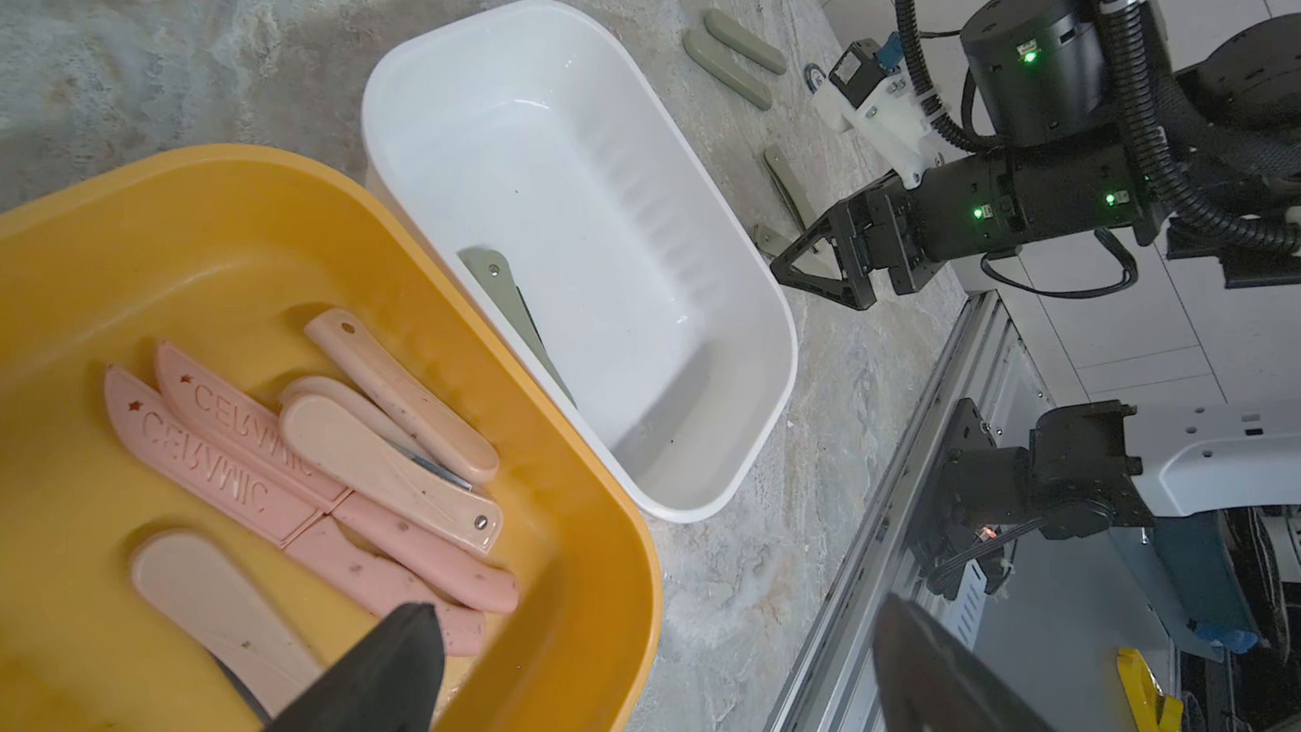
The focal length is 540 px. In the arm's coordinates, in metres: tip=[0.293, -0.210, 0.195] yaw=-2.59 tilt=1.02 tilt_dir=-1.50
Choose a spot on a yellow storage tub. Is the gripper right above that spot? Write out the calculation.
Yellow storage tub: pixel (204, 245)
Where the gripper would land: (423, 574)
Offset right in the picture ≈ -0.096 m
Offset up in the picture ≈ 0.107 m
Picture right, in the arm's axes = (cos(yaw), sin(yaw)) = (cos(-2.59), sin(-2.59)) = (-0.852, -0.524)
Picture up, in the arm's axes = (-sin(yaw), cos(yaw)) = (0.524, -0.852)
Move = offset right × picture right + offset up × picture up = -0.096 × (-0.852, -0.524) + 0.107 × (0.524, -0.852) = (0.138, -0.041) m
Target = tip + move = (0.293, -0.210) + (0.138, -0.041) = (0.431, -0.251) m
Distance to move = √(0.138² + (-0.041)²) = 0.144 m
Lined up (within 0.02 m)? 0.144 ≥ 0.02, so no
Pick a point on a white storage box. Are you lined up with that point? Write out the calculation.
White storage box: pixel (531, 155)
Where the gripper would land: (423, 574)
Offset right in the picture ≈ 0.029 m
Offset up in the picture ≈ 0.207 m
Picture right, in the arm's axes = (cos(yaw), sin(yaw)) = (cos(-2.59), sin(-2.59)) = (-0.852, -0.524)
Picture up, in the arm's axes = (-sin(yaw), cos(yaw)) = (0.524, -0.852)
Move = offset right × picture right + offset up × picture up = 0.029 × (-0.852, -0.524) + 0.207 × (0.524, -0.852) = (0.084, -0.192) m
Target = tip + move = (0.293, -0.210) + (0.084, -0.192) = (0.377, -0.402) m
Distance to move = √(0.084² + (-0.192)²) = 0.210 m
Lined up (within 0.02 m)? 0.210 ≥ 0.02, so no
